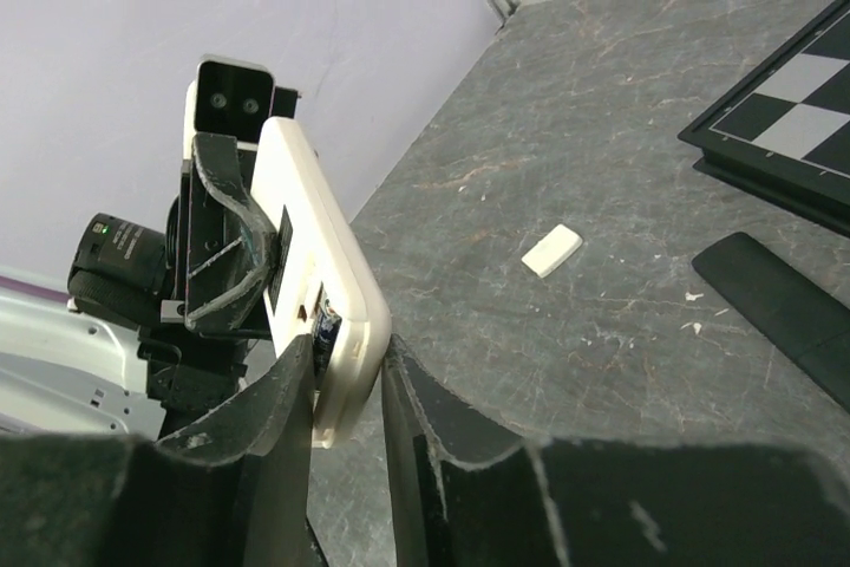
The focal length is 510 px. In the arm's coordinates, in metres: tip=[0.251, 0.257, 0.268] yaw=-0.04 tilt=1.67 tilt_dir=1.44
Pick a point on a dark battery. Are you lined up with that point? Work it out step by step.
Dark battery: at (326, 321)
Going straight down, the gripper lands at: (348, 342)
Offset right in the image ≈ 0.006 m (measured parallel to the ground, though from here the point appears left of the landing spot)
Offset up in the image ≈ -0.007 m (measured parallel to the ground, though from here the point appears above the landing spot)
Image right, in the arm's axes = (cos(yaw), sin(yaw)) = (cos(-0.04), sin(-0.04)) = (0.999, -0.040)
Image up, in the arm's axes = (-sin(yaw), cos(yaw)) = (0.040, 0.999)
Move = offset right × image right + offset up × image up = 0.006 × (0.999, -0.040) + (-0.007) × (0.040, 0.999) = (0.006, -0.007) m
New position = tip + move = (0.251, 0.257) + (0.006, -0.007) = (0.257, 0.250) m
Length of the move = √(0.006² + (-0.007)²) = 0.009 m
Lined up (within 0.02 m)? 0.009 < 0.02, so yes
